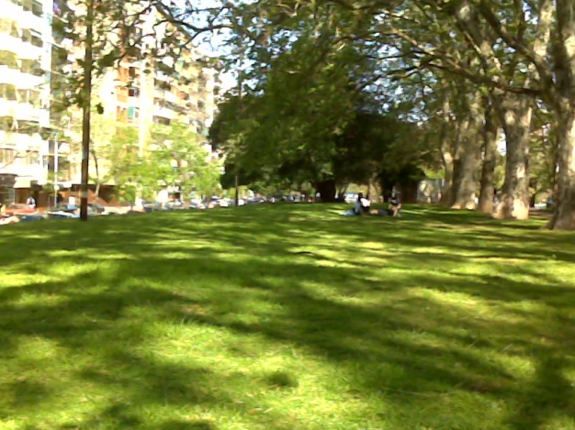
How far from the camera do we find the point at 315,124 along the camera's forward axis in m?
20.7

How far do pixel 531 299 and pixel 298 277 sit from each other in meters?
2.58

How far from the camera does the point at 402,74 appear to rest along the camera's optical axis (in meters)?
23.0

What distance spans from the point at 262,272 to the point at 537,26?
15632 mm

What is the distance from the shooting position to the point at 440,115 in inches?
1539

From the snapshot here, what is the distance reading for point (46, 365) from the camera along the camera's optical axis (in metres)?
4.39

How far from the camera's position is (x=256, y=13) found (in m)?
13.7

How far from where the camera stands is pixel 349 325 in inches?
223

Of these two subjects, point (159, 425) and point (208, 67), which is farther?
point (208, 67)

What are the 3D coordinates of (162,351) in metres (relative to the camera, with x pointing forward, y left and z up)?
(4.74, 0.87, -0.95)

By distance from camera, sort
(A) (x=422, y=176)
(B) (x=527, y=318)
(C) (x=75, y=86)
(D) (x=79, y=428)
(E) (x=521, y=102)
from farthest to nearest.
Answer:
(A) (x=422, y=176) > (E) (x=521, y=102) > (C) (x=75, y=86) > (B) (x=527, y=318) > (D) (x=79, y=428)

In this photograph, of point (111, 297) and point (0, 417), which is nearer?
point (0, 417)

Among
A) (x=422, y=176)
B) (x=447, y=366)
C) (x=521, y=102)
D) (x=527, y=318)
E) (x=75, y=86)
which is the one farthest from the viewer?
(x=422, y=176)

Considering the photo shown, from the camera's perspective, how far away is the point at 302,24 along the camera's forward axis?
15.3 meters

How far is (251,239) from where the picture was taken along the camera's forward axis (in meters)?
13.3

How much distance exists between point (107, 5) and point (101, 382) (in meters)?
11.4

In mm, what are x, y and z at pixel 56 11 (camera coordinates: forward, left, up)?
(53161, 18020, 15906)

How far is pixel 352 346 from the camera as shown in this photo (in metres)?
5.00

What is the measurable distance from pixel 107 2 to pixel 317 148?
14446 mm

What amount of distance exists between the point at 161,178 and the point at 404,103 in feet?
115

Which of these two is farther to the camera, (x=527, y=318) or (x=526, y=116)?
(x=526, y=116)

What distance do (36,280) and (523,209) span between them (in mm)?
18717

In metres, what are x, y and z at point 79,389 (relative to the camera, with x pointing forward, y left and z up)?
(3.95, 1.20, -1.01)
